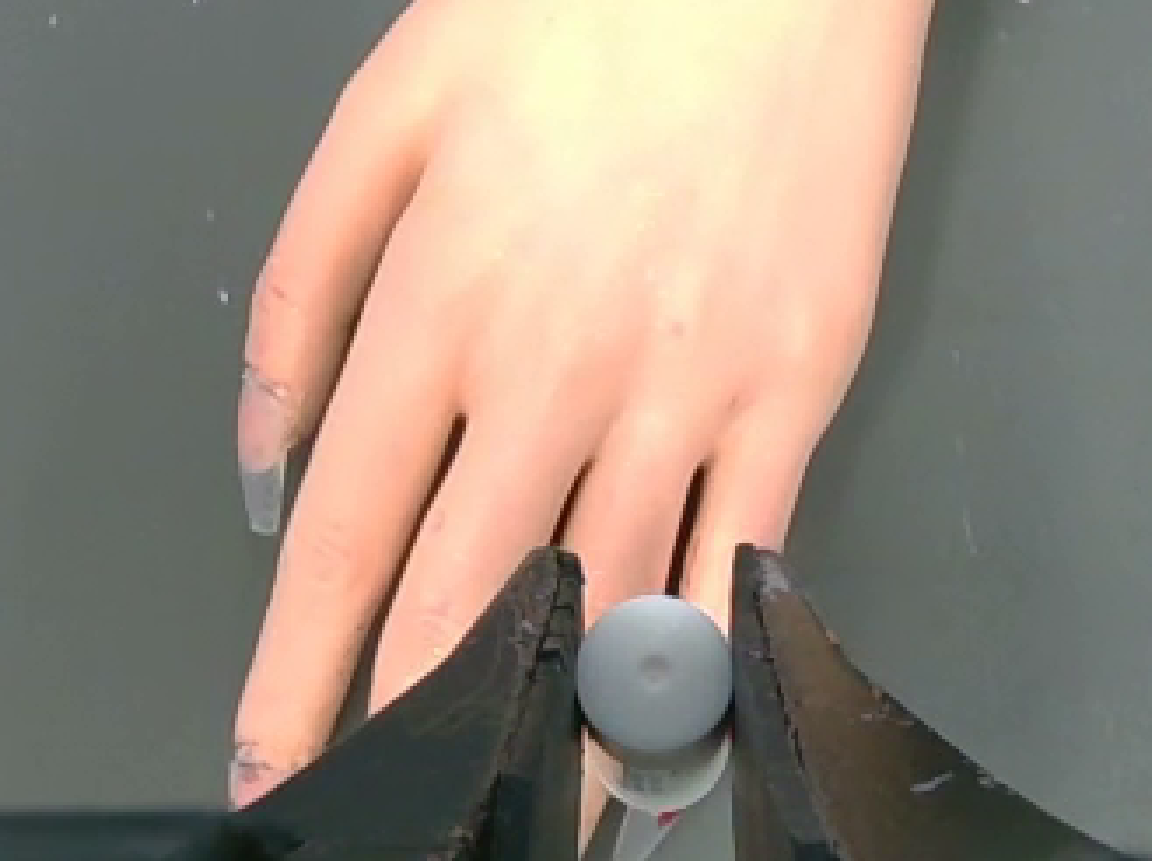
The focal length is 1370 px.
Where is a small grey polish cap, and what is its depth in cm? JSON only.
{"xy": [656, 659], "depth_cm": 12.4}
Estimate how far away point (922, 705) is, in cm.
20.7
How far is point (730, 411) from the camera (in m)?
0.193
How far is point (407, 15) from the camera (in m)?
0.206
